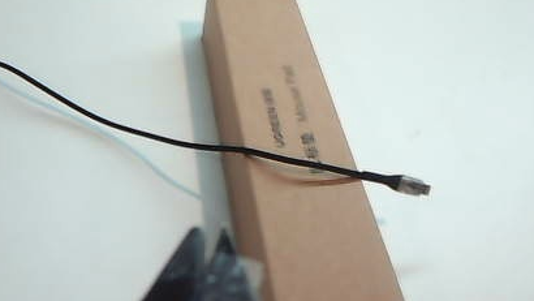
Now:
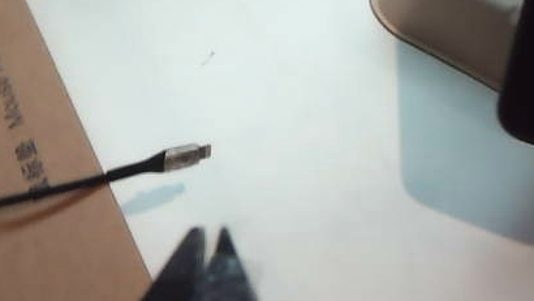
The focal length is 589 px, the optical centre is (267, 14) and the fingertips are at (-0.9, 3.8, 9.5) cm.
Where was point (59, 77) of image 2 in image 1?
[331, 100]
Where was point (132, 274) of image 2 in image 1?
[374, 242]
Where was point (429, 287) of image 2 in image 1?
out of view
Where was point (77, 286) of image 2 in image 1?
[336, 236]
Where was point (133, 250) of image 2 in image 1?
[375, 229]
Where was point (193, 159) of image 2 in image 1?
[418, 191]
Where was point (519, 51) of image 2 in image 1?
out of view
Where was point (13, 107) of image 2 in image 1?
[301, 109]
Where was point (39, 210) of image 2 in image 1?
[315, 179]
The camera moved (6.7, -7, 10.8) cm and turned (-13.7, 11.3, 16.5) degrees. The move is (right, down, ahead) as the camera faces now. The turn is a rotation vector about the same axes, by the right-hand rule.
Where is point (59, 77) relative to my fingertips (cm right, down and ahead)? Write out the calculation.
Match in image 1: (331, 100)
Lens distortion: small
Without the rotation = (331, 100) rotated by (13.7, -11.3, -16.5) degrees = (217, -45)
Shift in x = 217 - 59 = 158 px
Pixels from centre = 217 - 267 = -50 px
Depth = (focal length * move right - pixels from centre * move ahead) / shift = (589 * 6.7 - (-50) * 10.8) / 158 = (3946.3 - (-540)) / 158 = 4486.3 / 158 = 28.4 cm
Right of the camera = (x - centre x) * depth / focal length = (59 - 267) * 28.4 / 589 = -10.0 cm
Down from the camera = (y - centre y) * depth / focal length = (77 - 14) * 28.4 / 589 = 3.0 cm
Offset = (right, down, depth) - fingertips = (-10.0, 3.0, 28.4) - (-0.9, 3.8, 9.5) = (-9.1, -0.8, 18.9) cm
If I closed now, would that point be between the fingertips? no
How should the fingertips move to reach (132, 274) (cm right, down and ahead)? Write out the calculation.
Match in image 1: (374, 242)
Lens distortion: small
Without the rotation = (374, 242) rotated by (13.7, -11.3, -16.5) degrees = (291, 69)
Shift in y = 69 - 274 = -205 px
Pixels from centre = 69 - 14 = 55 px
Depth = (focal length * move down - pixels from centre * move ahead) / shift = (589 * (-7) - 55 * 10.8) / (-205) = (-4123 - 594) / (-205) = -4717 / (-205) = 23.0 cm
Right of the camera = (x - centre x) * depth / focal length = (132 - 267) * 23.0 / 589 = -5.3 cm
Down from the camera = (y - centre y) * depth / focal length = (274 - 14) * 23.0 / 589 = 10.2 cm
Offset = (right, down, depth) - fingertips = (-5.3, 10.2, 23.0) - (-0.9, 3.8, 9.5) = (-4.4, 6.4, 13.5) cm
If I closed now, would that point be between the fingertips? no
